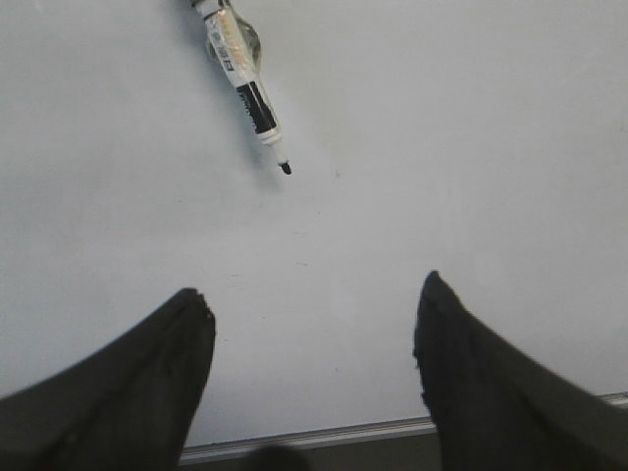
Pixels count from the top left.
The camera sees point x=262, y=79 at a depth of 292 millimetres.
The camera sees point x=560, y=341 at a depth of 387 millimetres.
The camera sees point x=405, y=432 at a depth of 409 millimetres.
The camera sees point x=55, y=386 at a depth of 74 millimetres.
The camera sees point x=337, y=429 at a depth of 402 millimetres.
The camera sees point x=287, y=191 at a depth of 320 millimetres.
